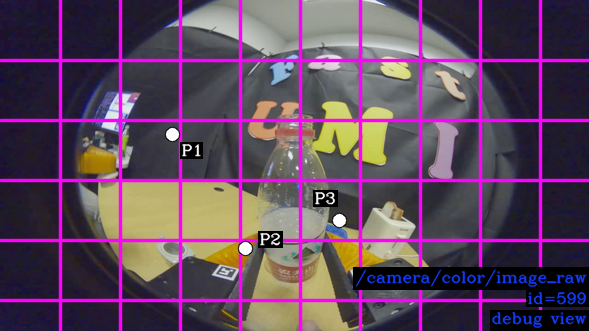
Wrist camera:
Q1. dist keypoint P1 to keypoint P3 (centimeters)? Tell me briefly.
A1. 132.4 cm

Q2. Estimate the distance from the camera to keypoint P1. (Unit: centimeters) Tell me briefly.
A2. Around 83.5 cm.

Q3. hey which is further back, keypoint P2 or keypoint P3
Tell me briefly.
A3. Farther: keypoint P3

